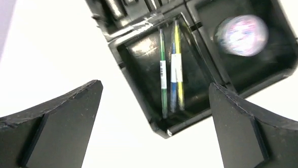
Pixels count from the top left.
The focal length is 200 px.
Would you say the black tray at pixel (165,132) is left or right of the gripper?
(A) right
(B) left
(A) right
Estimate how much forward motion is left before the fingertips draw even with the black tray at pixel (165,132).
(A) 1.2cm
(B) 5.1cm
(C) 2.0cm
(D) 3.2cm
(D) 3.2cm
